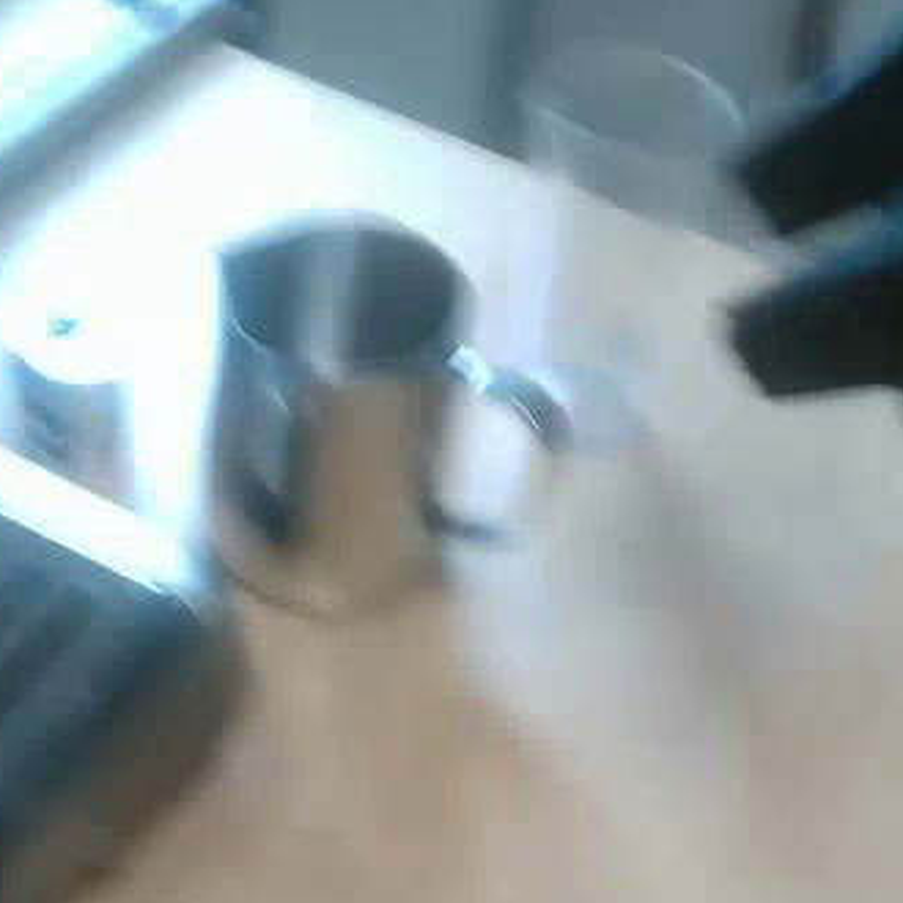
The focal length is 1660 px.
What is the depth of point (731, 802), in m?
0.47
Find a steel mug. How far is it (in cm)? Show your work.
Location: (366, 470)
Edge pixels: (389, 220), (389, 599)
Size in pixels = 599 - 220 = 379 px
True size ~ 11.3 cm
Distance from the camera = focal length * true size / size in pixels = 1660 * 11.3 / 379 = 49.5 cm
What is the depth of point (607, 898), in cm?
44.8
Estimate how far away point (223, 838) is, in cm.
45.5
